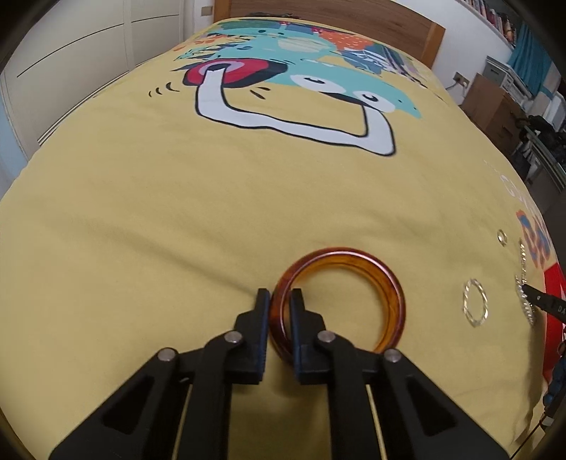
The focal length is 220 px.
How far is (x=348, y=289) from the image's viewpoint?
0.378 feet

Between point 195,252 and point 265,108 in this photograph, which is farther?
point 265,108

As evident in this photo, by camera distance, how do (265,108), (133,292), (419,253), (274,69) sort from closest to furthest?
(133,292) < (419,253) < (265,108) < (274,69)

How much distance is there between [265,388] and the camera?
85 mm

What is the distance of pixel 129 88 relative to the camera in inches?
10.84

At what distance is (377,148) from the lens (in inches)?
7.44

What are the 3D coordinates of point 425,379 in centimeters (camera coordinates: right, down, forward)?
(5.0, 4.9, 5.0)

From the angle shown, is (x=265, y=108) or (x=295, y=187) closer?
(x=295, y=187)

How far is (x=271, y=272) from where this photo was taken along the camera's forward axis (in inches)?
4.60

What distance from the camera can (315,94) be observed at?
0.240 m

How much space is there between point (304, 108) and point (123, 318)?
0.835 feet

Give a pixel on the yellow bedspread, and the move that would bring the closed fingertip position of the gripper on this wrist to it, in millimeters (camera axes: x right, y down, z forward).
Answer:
(177, 212), offset (-67, -52, 0)

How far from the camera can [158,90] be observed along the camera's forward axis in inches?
9.66

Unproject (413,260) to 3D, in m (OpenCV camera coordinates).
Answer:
(0.091, 0.015, 0.128)

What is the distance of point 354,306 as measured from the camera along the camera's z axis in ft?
0.363

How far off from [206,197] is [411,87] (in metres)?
0.713

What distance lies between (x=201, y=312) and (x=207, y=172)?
0.102 m

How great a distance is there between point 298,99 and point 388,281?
227mm
